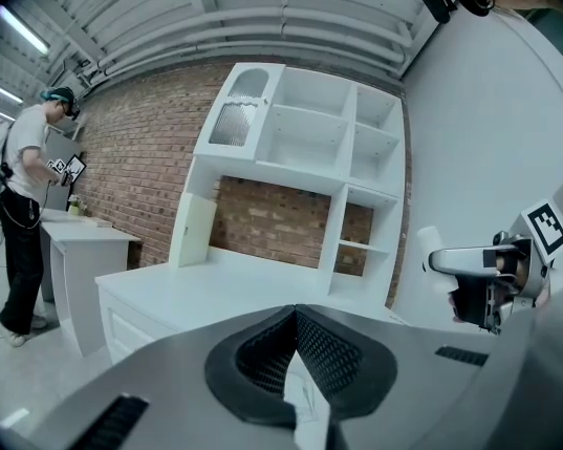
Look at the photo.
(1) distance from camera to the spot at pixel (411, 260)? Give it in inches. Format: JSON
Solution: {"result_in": 32.1}
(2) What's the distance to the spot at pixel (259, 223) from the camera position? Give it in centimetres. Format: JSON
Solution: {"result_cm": 93.2}
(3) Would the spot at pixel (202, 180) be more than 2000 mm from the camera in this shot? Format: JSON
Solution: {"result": false}
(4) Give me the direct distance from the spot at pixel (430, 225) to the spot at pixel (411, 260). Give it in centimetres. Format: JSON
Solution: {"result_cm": 25.6}
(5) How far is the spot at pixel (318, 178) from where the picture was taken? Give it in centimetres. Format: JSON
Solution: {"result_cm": 67.8}
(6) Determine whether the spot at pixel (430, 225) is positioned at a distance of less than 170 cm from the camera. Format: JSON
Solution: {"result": true}
